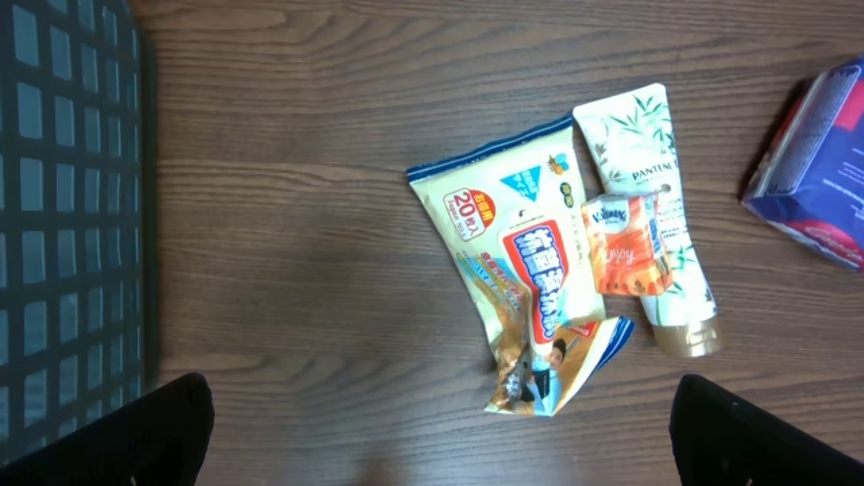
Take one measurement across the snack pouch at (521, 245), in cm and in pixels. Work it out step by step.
Actual span ≈ 19.9 cm
Edge pixels: (488, 144), (571, 396)
Span in pixels = √((571 - 488)² + (396 - 144)²) = 265 px
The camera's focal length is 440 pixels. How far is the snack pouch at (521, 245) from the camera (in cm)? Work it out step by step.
Distance from the camera = focal length × actual span / span in pixels = 440 × 19.9 / 265 = 33.0 cm
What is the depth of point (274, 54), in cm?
35.4
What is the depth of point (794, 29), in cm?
36.3
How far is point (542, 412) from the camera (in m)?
0.322
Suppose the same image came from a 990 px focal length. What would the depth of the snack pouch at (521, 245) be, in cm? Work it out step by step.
Distance from the camera = focal length × actual span / span in pixels = 990 × 19.9 / 265 = 74.3 cm
